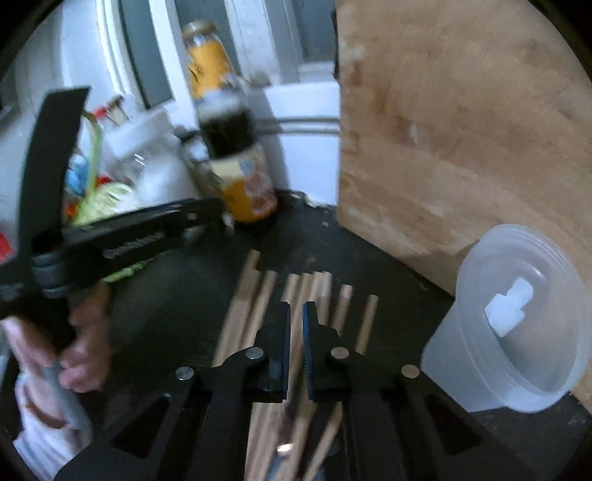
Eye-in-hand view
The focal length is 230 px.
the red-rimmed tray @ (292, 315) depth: Not in this picture
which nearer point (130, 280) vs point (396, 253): Point (396, 253)
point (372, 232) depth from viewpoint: 21.4 centimetres
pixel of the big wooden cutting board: (462, 130)
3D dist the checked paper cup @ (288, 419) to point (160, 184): Checked paper cup not visible
